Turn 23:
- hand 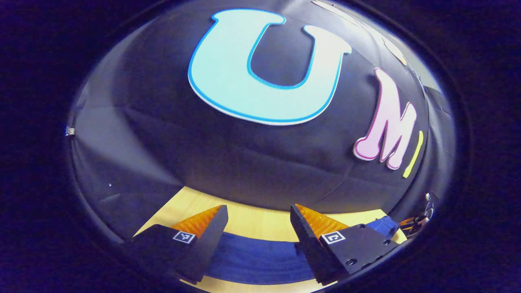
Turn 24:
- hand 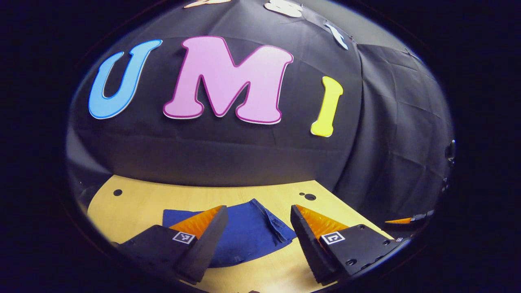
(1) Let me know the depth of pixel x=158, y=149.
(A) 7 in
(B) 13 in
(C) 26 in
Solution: B
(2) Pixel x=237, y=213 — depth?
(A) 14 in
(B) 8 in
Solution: A
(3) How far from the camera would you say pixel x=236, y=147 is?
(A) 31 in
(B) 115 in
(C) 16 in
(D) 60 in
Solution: C
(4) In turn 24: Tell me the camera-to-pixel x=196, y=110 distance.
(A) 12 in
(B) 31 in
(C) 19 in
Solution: A
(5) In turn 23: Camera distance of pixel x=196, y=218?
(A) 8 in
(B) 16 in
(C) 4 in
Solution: C
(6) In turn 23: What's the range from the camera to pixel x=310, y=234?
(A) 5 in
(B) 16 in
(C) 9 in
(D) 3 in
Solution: D
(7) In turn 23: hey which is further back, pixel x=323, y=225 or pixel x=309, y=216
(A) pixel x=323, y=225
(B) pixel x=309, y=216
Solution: B
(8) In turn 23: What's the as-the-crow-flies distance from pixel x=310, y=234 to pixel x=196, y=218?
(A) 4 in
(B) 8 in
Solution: A
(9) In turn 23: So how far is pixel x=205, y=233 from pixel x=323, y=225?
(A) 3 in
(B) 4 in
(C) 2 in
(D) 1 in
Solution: B
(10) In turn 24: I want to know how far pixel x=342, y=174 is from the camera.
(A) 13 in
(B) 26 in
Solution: B
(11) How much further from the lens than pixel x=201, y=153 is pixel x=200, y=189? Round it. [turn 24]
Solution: 2 in
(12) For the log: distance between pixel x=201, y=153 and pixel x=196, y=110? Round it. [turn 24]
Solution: 6 in
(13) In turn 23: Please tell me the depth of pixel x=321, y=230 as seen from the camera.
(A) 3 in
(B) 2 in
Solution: A
